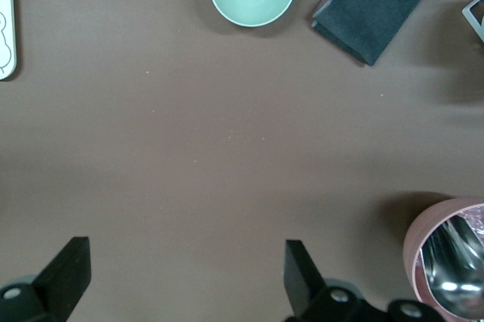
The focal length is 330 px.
To line up with the pink bowl located at (437, 214), the gripper must shift right.
For the fingertips to be even with the pink bowl located at (437, 214), the arm must advance 11.3 inches.
